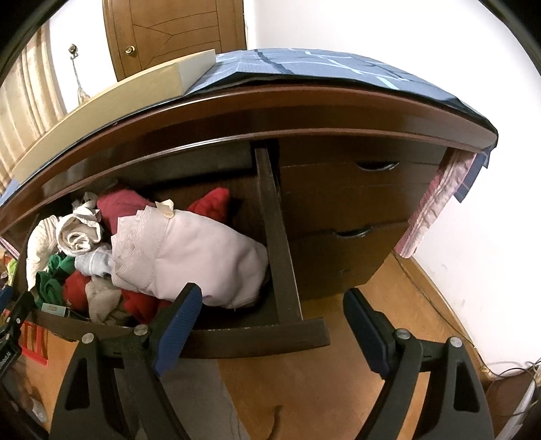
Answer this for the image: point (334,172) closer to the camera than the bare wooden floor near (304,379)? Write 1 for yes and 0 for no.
1

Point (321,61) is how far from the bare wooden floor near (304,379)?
The vector from the bare wooden floor near (304,379) to point (321,61) has a length of 871 millimeters.

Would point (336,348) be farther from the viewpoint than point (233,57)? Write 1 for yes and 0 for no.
1

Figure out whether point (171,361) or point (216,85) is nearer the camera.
When point (216,85) and point (171,361) are compared by distance to the camera, the closer is point (171,361).

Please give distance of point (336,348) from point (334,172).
The actual distance between point (336,348) and point (334,172) is close to 671 millimeters.

